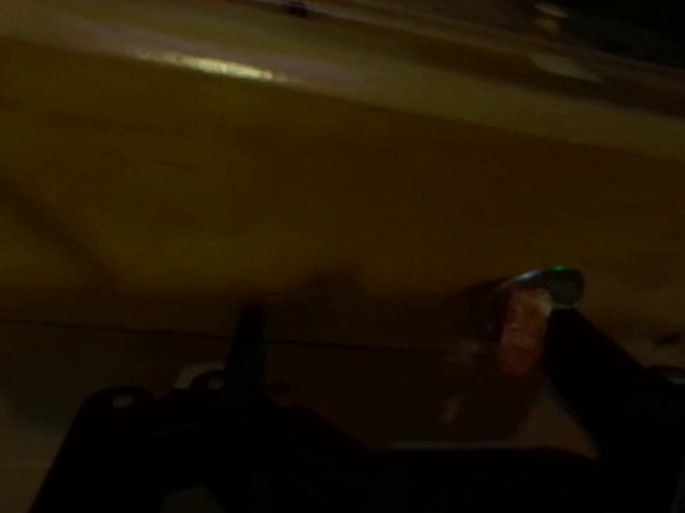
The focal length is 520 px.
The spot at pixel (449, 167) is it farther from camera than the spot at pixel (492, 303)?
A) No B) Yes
A
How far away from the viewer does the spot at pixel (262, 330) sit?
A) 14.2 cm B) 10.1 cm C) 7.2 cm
A
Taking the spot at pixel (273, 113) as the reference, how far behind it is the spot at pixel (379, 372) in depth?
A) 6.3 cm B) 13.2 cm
A
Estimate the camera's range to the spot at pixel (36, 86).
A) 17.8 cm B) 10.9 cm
B
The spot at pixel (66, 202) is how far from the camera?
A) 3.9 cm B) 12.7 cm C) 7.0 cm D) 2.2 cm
B
